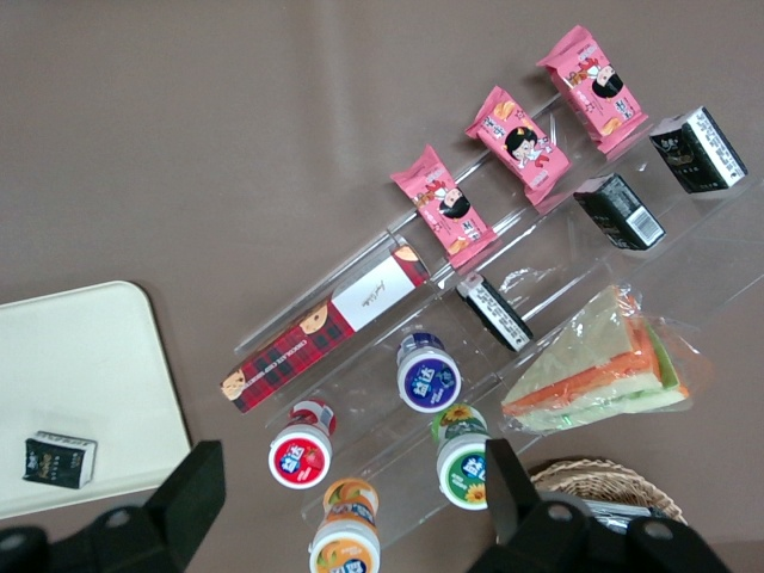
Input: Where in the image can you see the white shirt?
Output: no white shirt visible
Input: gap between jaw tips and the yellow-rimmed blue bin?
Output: no yellow-rimmed blue bin in view
